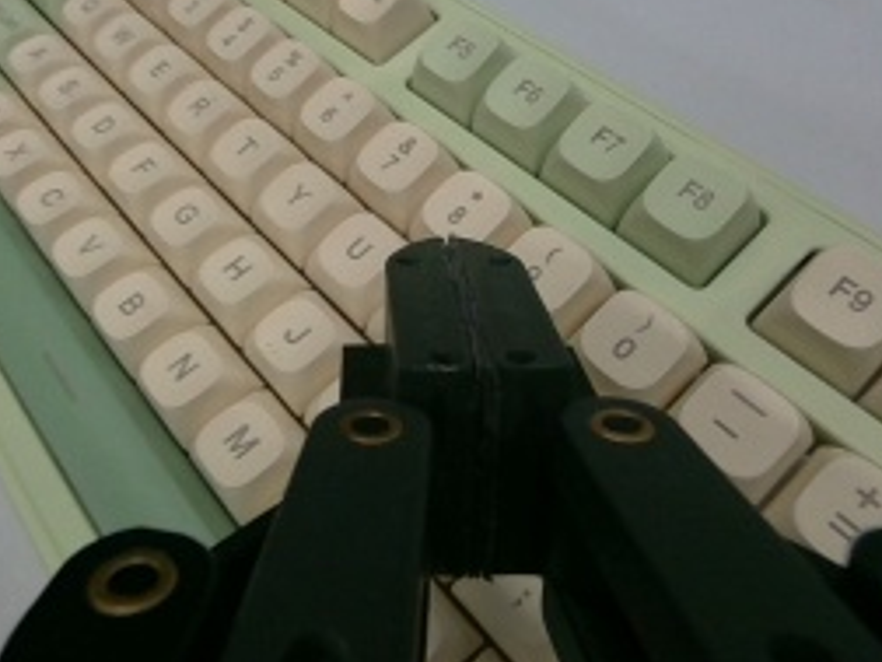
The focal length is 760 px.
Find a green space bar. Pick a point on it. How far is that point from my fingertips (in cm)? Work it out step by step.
Where the fingertips would meet: at (440, 296), depth ~ 11.2 cm
Green space bar: at (138, 485), depth ~ 12.6 cm
Ahead = object depth - fingertip depth = 12.6 - 11.2 = 1.4 cm
Right of the fingertips ~ -4.9 cm
Down from the fingertips ~ 3.2 cm
Total distance = sqrt(ahead**2 + right**2 + down**2) = sqrt(1.4**2 + (-4.9)**2 + 3.2**2) = 6.0 cm
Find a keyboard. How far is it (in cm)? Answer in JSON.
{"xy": [148, 152], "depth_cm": 16.7}
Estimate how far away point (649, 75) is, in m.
0.20
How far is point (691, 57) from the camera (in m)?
0.20
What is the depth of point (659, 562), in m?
0.05
